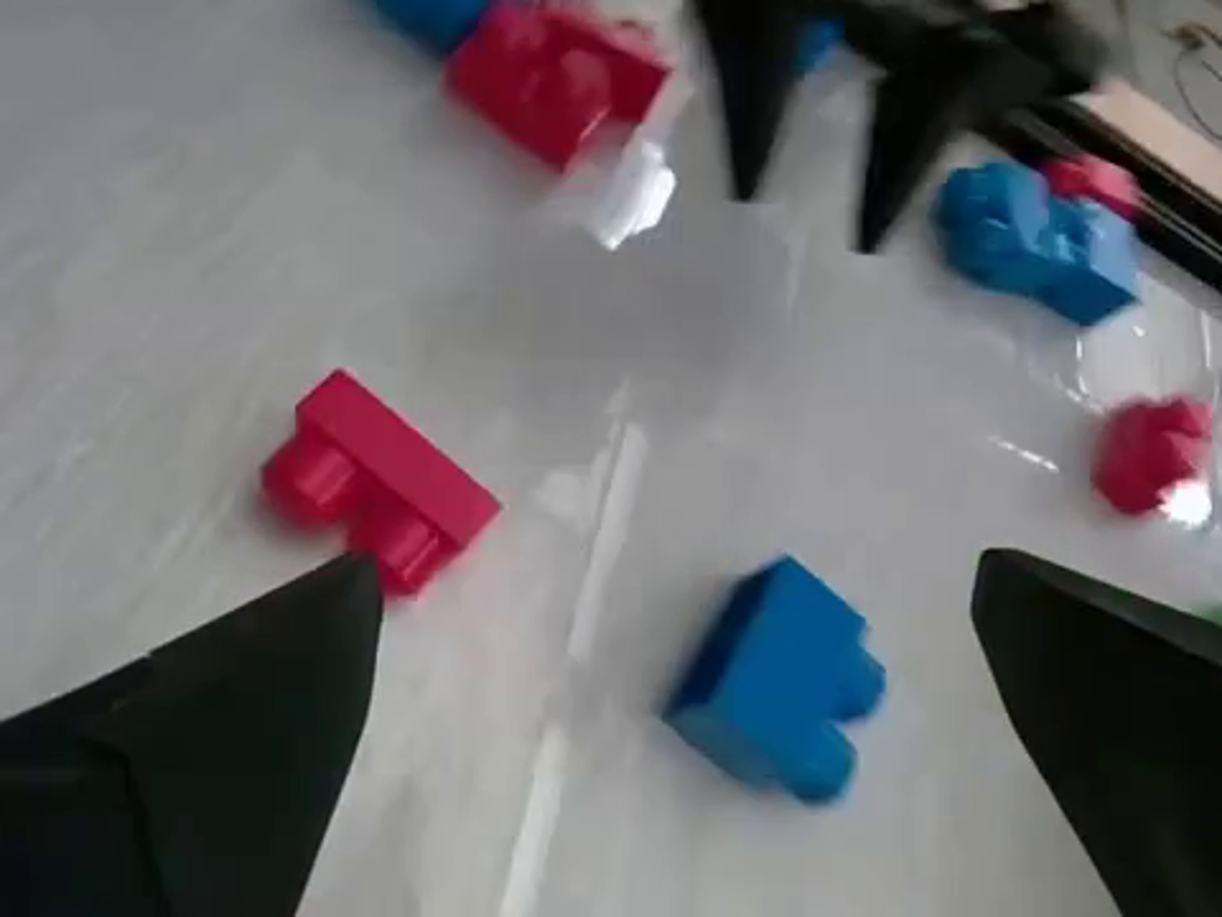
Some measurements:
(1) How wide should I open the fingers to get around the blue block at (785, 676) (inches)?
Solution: 2.3
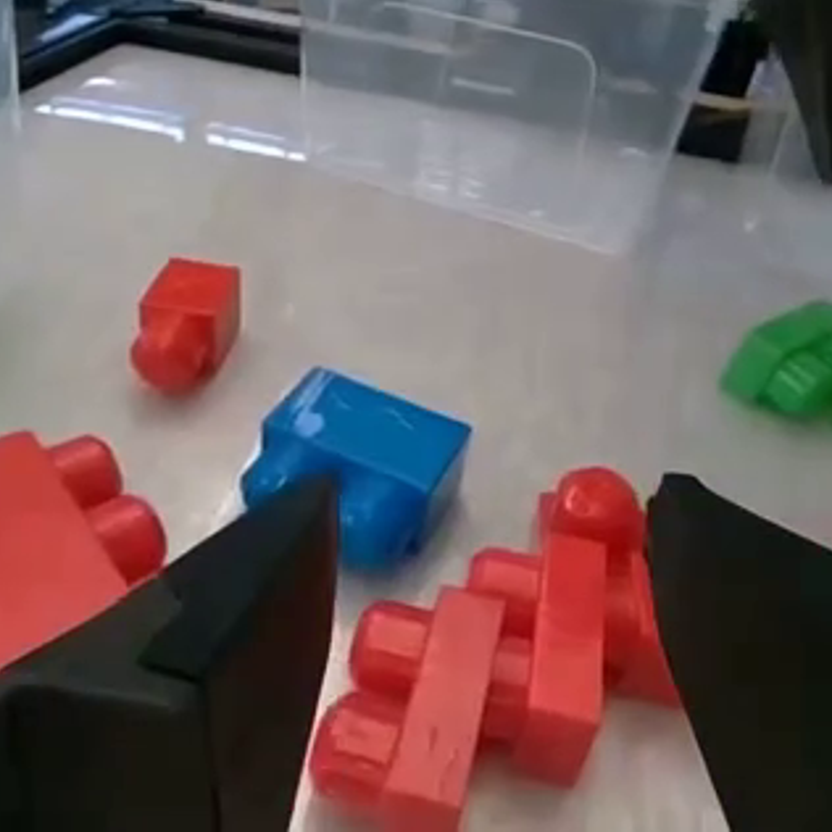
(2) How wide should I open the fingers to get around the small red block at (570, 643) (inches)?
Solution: 0.7
